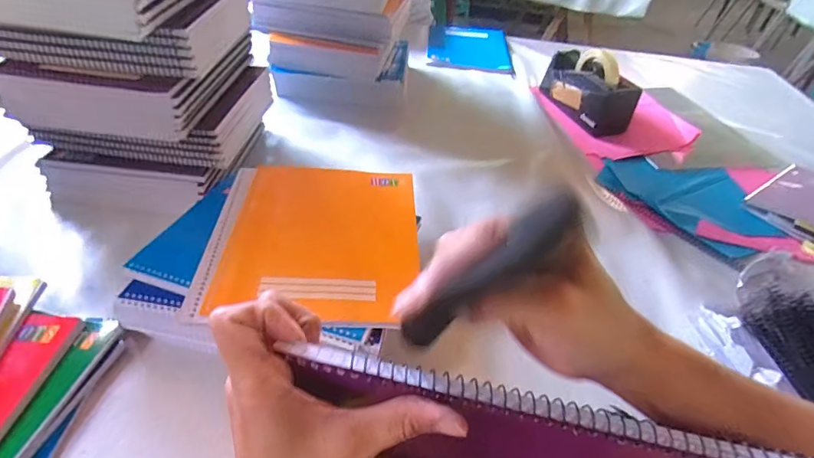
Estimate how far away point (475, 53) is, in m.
1.11
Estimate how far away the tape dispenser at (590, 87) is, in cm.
89.1
